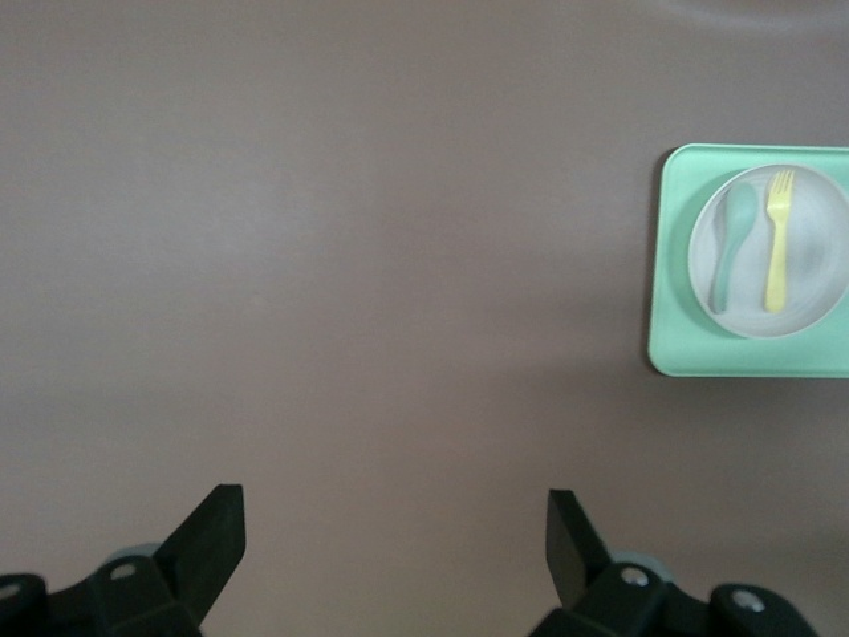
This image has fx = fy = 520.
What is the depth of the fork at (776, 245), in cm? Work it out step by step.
True span ≈ 16.1 cm
Edge pixels: (772, 312), (781, 170)
Span in pixels = √((781 - 772)² + (312 - 170)²) = 142 px
Depth = focal length × true span / span in pixels = 520 × 16.1 / 142 = 59.0 cm
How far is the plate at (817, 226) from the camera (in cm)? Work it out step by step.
True span ≈ 19.6 cm
Edge pixels: (768, 165), (768, 337)
Span in pixels = 337 - 165 = 172 px
Depth = focal length × true span / span in pixels = 520 × 19.6 / 172 = 59.3 cm
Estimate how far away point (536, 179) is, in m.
0.581
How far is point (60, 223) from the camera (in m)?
0.564
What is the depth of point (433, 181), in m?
0.576
